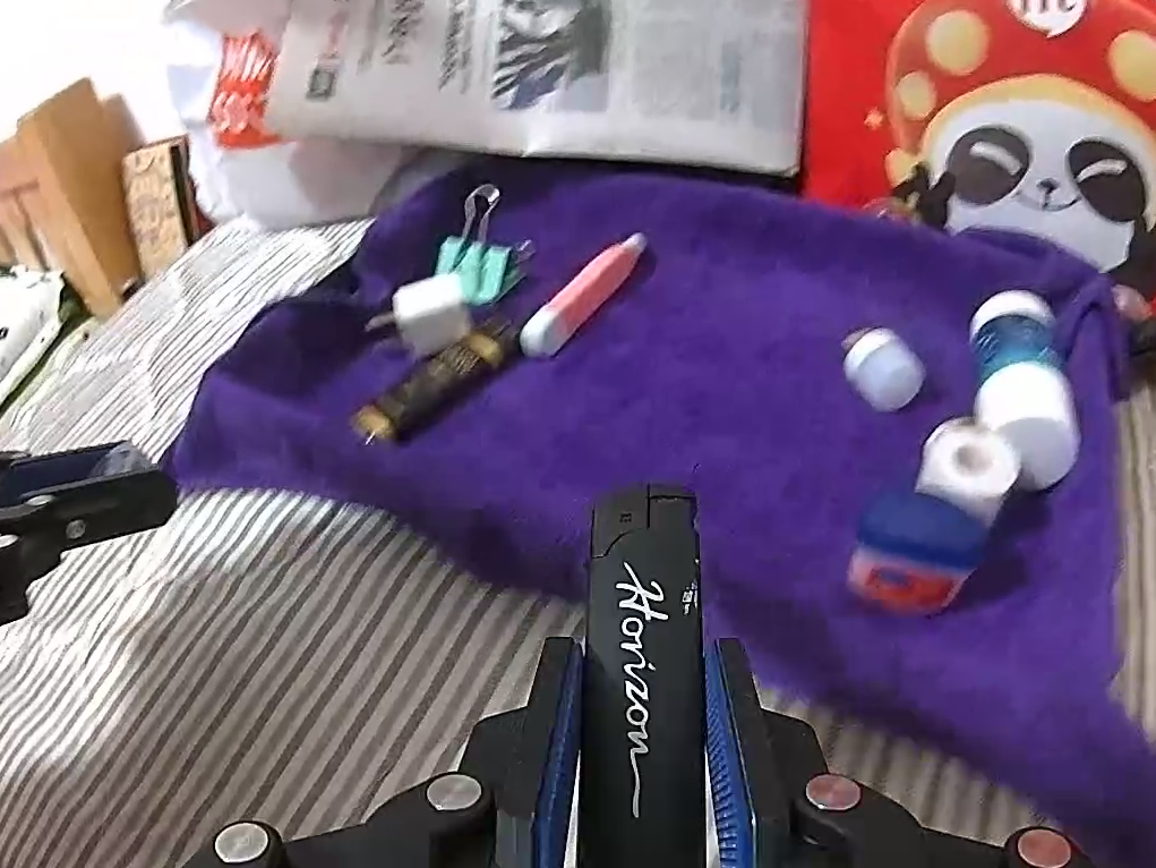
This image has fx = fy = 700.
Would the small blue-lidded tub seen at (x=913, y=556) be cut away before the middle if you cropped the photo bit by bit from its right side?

yes

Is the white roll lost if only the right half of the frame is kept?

no

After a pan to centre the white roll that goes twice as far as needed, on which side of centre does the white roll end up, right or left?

left

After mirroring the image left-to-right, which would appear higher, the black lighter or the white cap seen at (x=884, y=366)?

the white cap

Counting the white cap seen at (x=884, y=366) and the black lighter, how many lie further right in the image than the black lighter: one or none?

one

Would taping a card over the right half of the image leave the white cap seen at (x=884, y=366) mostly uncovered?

no

